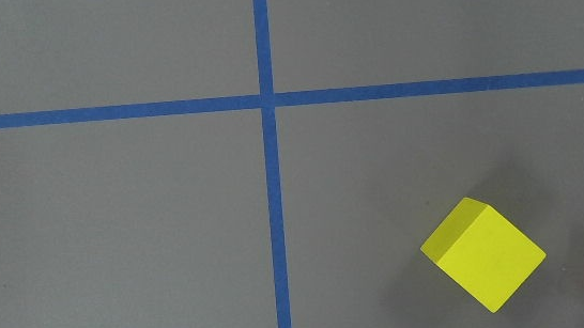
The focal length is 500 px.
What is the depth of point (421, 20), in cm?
35.9
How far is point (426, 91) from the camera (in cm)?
36.1
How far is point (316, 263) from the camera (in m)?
0.368
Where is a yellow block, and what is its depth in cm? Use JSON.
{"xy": [483, 255], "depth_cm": 31.5}
